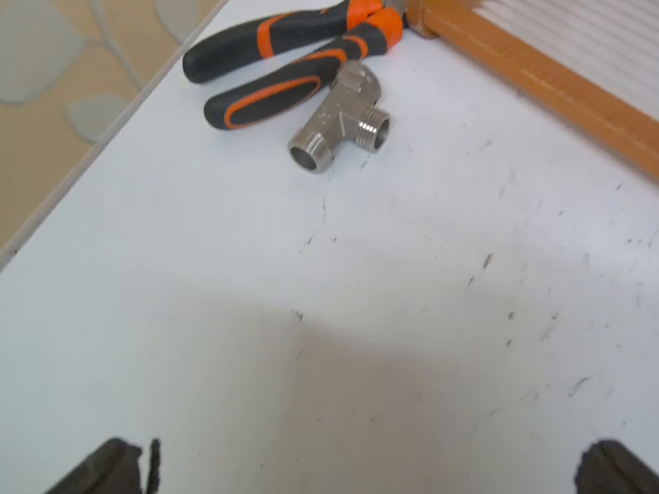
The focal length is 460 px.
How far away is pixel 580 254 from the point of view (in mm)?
188

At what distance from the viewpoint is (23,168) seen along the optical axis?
0.876 ft

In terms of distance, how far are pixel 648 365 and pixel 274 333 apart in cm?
14.1

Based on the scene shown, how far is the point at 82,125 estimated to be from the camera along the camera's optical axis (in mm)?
291

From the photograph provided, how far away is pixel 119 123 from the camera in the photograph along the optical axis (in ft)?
1.034

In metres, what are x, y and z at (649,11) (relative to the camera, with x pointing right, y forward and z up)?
(0.194, 0.253, 0.134)

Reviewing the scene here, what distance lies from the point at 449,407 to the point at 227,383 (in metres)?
0.084

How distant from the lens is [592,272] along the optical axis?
0.184 metres

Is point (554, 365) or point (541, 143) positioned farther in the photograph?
point (541, 143)

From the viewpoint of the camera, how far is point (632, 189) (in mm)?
199

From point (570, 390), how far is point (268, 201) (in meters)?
0.146

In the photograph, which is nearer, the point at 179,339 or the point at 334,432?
the point at 334,432

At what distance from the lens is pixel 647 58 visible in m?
0.236

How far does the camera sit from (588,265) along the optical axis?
18.6 centimetres

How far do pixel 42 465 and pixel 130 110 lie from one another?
215 millimetres

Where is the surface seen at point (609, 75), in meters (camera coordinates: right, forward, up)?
(0.154, 0.233, 0.088)

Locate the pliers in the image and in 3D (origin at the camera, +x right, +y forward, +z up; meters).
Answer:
[287,84], at (-0.021, 0.234, 0.080)

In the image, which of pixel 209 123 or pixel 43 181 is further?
pixel 43 181
